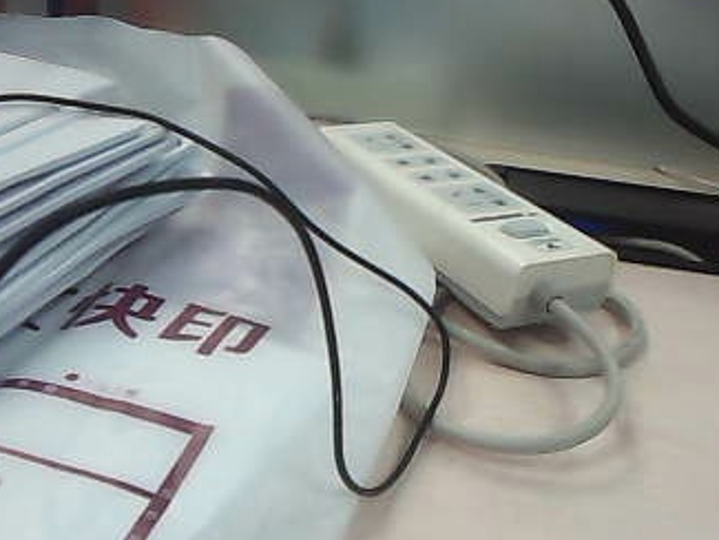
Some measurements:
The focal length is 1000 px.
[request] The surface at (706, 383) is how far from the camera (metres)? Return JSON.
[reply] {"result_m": 0.431}
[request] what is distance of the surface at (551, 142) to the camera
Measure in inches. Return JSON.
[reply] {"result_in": 26.4}
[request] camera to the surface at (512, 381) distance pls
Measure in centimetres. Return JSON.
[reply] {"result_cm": 42.0}
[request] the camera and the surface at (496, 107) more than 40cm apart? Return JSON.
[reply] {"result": true}
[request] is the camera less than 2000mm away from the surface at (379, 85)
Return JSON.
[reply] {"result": true}
